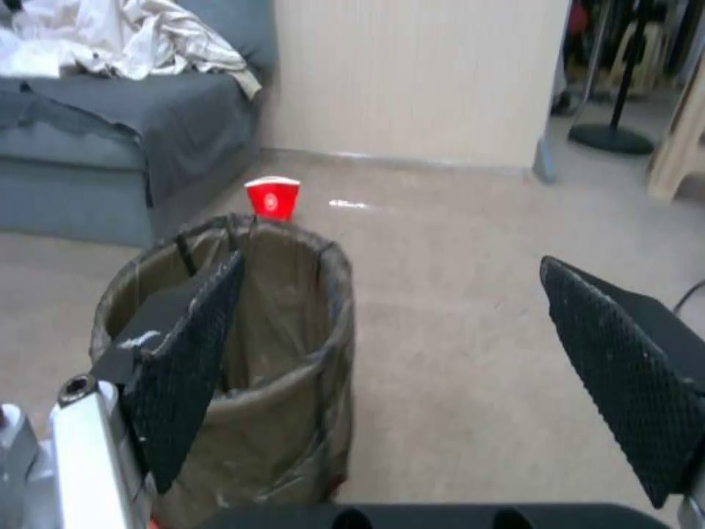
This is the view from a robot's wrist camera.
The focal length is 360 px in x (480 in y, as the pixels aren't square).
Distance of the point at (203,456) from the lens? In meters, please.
The camera is 0.291 m from the point at (203,456).
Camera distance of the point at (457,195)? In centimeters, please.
Maybe 128.5 cm.
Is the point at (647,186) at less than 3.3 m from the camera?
yes
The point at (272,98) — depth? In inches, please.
59.8 in.
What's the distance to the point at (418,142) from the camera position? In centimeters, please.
I'd say 152.1 cm.
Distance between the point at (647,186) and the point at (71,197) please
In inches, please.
About 76.4 in.
